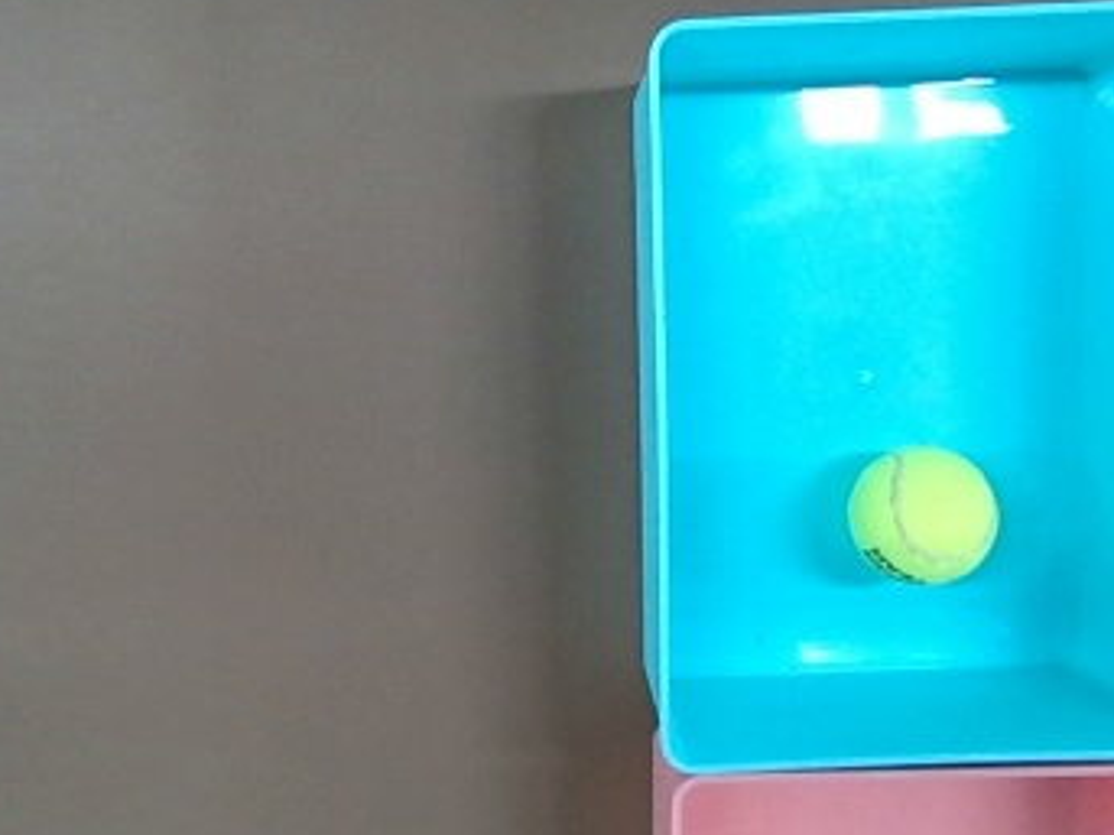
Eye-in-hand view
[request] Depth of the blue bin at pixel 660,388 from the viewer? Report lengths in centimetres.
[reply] It's 54.6 centimetres away.
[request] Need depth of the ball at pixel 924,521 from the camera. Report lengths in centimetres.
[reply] That's 58.5 centimetres.
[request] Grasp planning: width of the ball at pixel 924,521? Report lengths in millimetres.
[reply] Around 67 millimetres across.
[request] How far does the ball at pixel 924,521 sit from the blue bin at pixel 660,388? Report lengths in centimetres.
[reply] My estimate is 15.0 centimetres.
